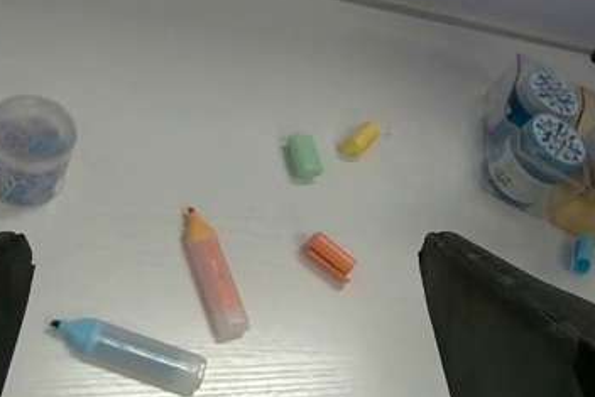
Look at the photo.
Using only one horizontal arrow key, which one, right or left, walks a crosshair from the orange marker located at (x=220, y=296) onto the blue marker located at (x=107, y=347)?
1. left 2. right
1. left
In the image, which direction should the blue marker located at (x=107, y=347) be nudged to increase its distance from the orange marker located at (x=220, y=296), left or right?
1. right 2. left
2. left
